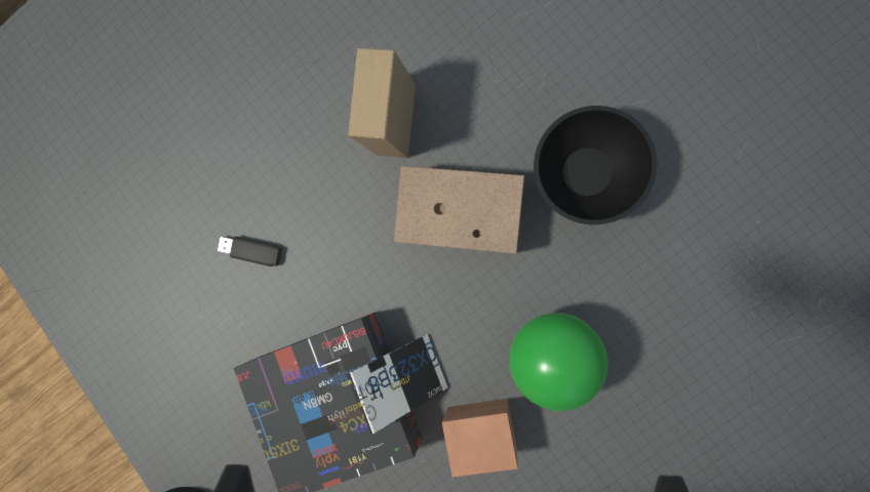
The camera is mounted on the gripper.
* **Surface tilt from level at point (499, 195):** 0 deg
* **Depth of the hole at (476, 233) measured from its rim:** 0.3 inches
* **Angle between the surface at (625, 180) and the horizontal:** 49 deg
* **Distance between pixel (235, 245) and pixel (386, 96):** 7.3 inches
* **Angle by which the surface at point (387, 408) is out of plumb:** 39 deg
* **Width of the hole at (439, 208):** 0.3 inches
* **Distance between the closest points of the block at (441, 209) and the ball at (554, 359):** 1.8 inches
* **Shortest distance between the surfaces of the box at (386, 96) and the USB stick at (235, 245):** 4.3 inches
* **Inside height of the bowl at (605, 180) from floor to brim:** 1.3 inches
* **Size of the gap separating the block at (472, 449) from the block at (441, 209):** 4.4 inches
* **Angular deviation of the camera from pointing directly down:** 8 deg
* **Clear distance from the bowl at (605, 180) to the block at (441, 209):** 0.3 inches
